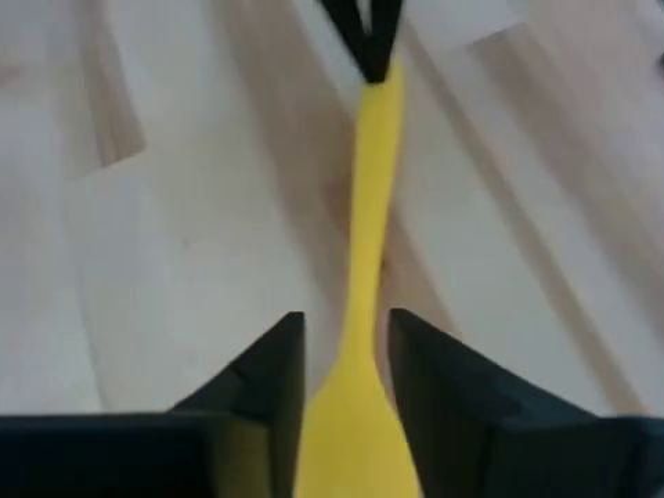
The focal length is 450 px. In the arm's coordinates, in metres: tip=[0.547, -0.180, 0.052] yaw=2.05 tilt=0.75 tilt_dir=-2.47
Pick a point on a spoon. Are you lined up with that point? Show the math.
Spoon: at (371, 180)
Going straight down, the gripper lands at: (366, 361)
Gap right in the picture ≈ 0.006 m
Gap up in the picture ≈ 0.071 m
Picture right, in the arm's axes = (cos(yaw), sin(yaw)) = (cos(2.05), sin(2.05)) = (-0.461, 0.887)
Picture up, in the arm's axes = (-sin(yaw), cos(yaw)) = (-0.887, -0.461)
Move = gap right × picture right + gap up × picture up = 0.006 × (-0.461, 0.887) + 0.071 × (-0.887, -0.461) = (-0.066, -0.027) m
Target = tip + move = (0.547, -0.180) + (-0.066, -0.027) = (0.481, -0.207) m
Distance to move = √((-0.066)² + (-0.027)²) = 0.071 m
Lined up (within 0.02 m)? 0.071 ≥ 0.02, so no
